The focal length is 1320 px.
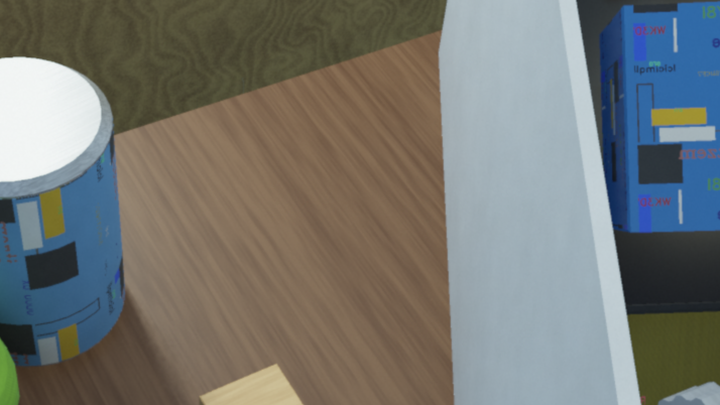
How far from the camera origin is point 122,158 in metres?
0.628

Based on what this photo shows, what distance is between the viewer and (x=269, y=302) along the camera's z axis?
0.576m

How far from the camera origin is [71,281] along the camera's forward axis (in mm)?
509

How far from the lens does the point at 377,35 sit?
1200mm

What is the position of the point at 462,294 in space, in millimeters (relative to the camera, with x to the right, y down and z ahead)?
(42, 38, 546)

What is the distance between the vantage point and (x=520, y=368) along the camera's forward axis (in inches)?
15.89

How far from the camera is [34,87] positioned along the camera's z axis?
49.7 cm

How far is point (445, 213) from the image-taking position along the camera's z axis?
0.621 m

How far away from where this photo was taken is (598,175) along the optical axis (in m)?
0.333

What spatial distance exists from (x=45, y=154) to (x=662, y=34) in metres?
0.219

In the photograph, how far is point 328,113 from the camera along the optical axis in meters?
0.661

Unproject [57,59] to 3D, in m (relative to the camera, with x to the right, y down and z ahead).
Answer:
(-0.235, -0.111, 1.023)

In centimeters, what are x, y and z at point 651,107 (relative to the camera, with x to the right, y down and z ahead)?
(9.0, -3.0, 41.2)
